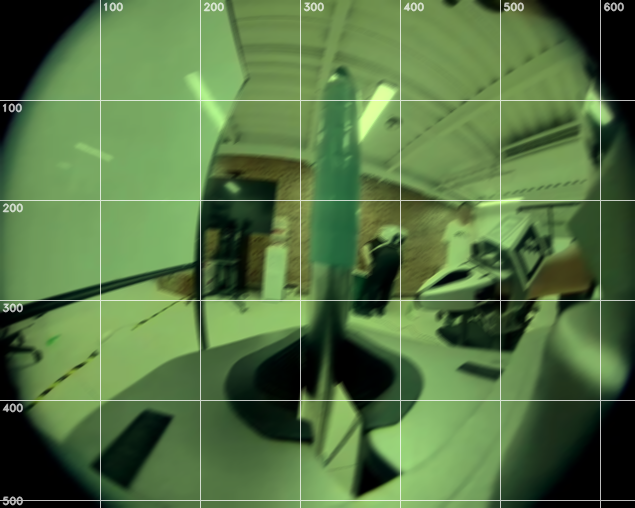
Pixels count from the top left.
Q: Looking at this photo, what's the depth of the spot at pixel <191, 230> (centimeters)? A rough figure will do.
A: 41 cm.
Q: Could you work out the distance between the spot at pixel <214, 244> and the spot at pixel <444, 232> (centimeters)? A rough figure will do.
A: 495 cm.
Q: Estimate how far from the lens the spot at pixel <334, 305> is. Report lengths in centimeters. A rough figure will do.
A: 7 cm.
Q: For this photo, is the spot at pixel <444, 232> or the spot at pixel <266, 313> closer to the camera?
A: The spot at pixel <266, 313>.
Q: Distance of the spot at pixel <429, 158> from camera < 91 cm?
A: No.
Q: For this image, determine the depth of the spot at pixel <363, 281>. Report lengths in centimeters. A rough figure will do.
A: 205 cm.
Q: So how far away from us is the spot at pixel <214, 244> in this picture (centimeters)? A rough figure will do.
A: 228 cm.
